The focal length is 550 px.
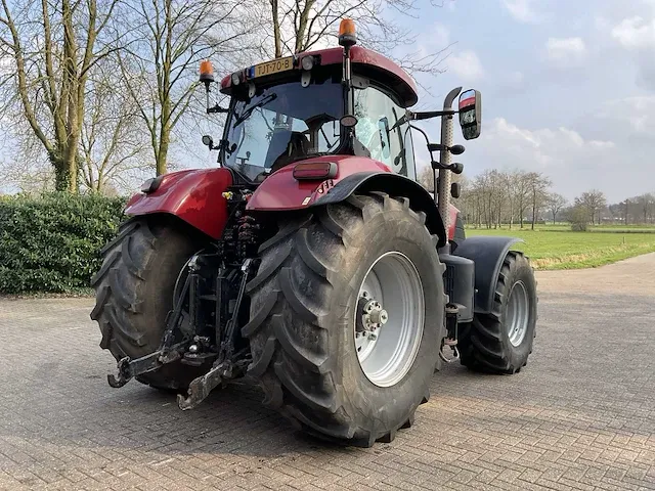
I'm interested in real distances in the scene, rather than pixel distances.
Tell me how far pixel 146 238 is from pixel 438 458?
98.1 inches

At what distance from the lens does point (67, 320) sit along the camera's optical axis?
8.59m

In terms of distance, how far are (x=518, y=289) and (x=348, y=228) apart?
3272 mm

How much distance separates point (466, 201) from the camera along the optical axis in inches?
2499

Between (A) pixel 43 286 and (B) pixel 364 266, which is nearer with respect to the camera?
(B) pixel 364 266

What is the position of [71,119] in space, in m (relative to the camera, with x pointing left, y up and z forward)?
(6.53, 3.22, 14.00)

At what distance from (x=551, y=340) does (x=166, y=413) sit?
17.5 feet

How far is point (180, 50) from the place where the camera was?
1498 cm

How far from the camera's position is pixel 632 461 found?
328 centimetres

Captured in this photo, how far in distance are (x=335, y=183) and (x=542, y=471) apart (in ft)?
6.63

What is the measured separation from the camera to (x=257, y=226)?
3.91m

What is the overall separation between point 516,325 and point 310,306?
11.6 feet

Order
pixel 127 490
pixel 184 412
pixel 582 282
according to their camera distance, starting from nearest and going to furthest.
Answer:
pixel 127 490, pixel 184 412, pixel 582 282

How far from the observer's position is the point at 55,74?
44.2 ft

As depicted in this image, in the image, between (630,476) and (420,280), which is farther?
(420,280)

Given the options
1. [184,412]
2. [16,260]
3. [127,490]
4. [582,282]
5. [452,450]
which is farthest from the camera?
[582,282]

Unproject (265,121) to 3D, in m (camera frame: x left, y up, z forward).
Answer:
(0.49, 0.98, 4.36)

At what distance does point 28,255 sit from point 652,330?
11.1 m

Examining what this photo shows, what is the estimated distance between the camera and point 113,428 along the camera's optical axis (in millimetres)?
3779

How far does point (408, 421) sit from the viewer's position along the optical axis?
3.71 metres

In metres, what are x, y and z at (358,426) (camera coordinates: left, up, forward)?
(-0.18, -1.04, 3.16)

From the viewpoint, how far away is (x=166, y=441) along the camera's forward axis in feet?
11.6

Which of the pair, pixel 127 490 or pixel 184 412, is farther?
pixel 184 412
